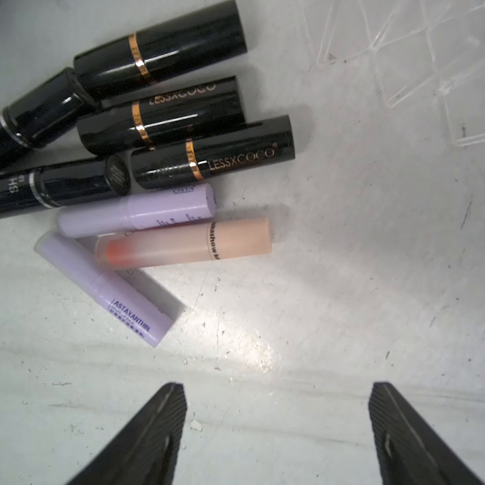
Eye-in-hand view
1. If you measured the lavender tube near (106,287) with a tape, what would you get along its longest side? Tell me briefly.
Estimated 8.3 centimetres.
